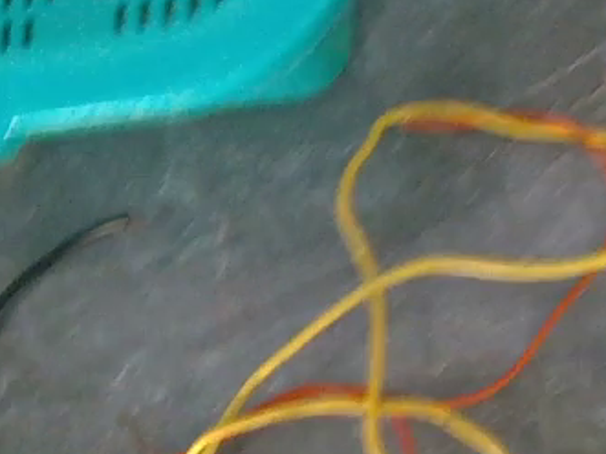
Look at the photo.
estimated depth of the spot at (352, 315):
202 millimetres.
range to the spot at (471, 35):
200 millimetres.
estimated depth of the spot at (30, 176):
247 millimetres.
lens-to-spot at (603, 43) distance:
187 millimetres.
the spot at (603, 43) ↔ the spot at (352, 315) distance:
102 millimetres.
